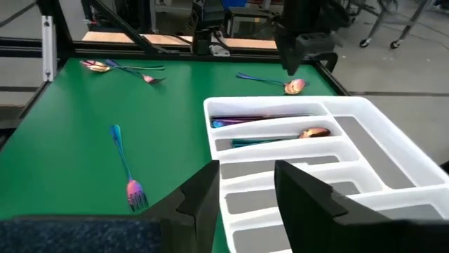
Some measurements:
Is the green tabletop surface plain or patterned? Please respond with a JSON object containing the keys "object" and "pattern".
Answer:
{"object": "green tabletop surface", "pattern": "plain"}
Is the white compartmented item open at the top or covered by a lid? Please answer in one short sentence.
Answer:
It is open at the top, with no lid covering it.
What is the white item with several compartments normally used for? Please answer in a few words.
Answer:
Organising cutlery
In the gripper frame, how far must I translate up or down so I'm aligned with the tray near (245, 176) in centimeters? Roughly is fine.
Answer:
14 cm down
